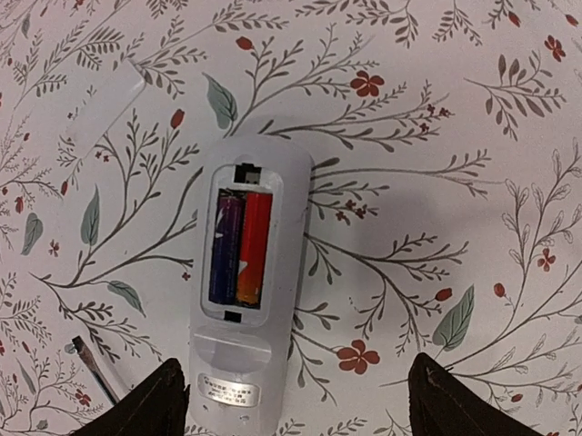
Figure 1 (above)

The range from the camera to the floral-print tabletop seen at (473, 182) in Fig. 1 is 12.6 centimetres.
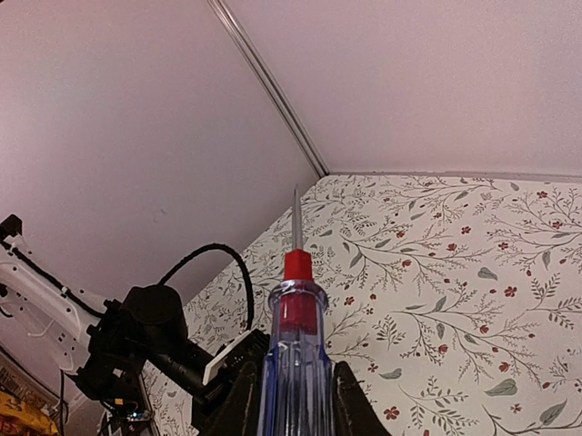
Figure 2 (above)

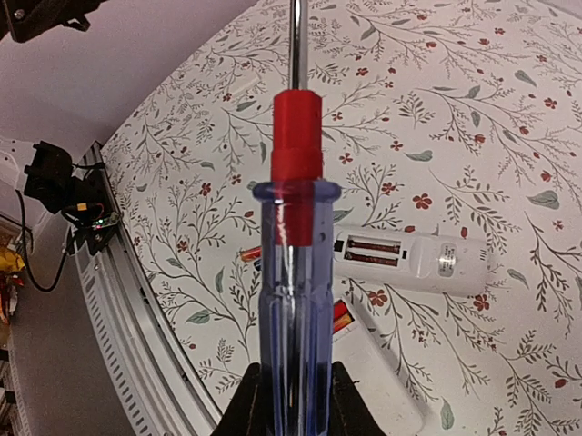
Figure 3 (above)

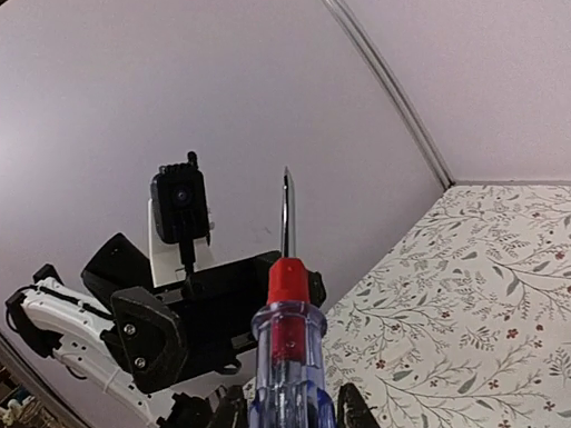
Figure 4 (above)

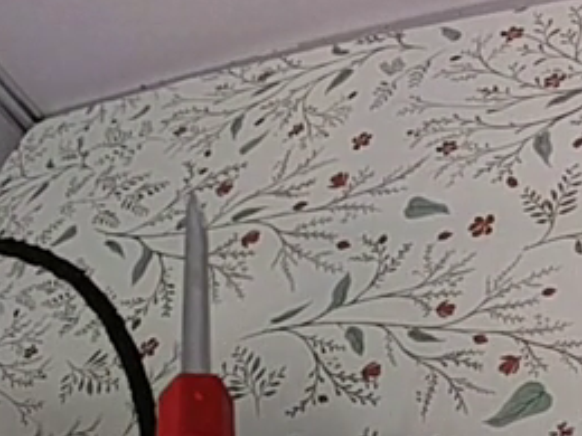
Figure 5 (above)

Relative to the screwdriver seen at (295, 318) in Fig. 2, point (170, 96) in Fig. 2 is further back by 58.3 centimetres.
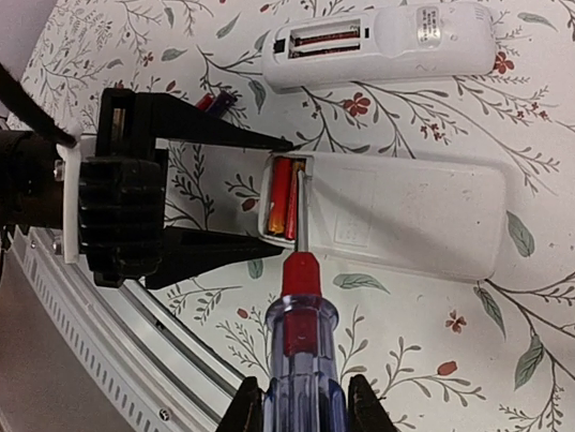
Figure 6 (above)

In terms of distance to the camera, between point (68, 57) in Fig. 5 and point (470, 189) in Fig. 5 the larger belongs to point (68, 57) in Fig. 5.
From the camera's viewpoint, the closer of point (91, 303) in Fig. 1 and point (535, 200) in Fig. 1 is point (535, 200) in Fig. 1.
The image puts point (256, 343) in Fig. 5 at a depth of 46.3 centimetres.
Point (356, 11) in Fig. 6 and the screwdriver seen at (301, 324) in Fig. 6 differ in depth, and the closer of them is the screwdriver seen at (301, 324) in Fig. 6.
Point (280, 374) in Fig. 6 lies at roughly 9.2 centimetres from the camera.
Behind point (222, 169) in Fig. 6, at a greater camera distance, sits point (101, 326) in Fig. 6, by 4.9 centimetres.
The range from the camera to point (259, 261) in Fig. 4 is 27.1 centimetres.
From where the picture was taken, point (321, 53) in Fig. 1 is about 13.3 centimetres away.
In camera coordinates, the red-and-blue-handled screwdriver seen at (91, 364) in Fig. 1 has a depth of 13.4 centimetres.
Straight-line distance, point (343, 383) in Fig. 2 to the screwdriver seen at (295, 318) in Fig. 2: 3.3 centimetres.
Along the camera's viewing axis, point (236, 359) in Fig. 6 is 22.8 centimetres out.
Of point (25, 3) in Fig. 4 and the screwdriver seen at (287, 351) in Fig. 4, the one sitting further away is point (25, 3) in Fig. 4.
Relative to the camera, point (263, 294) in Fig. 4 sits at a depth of 27.5 centimetres.
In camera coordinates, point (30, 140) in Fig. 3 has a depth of 49.2 centimetres.
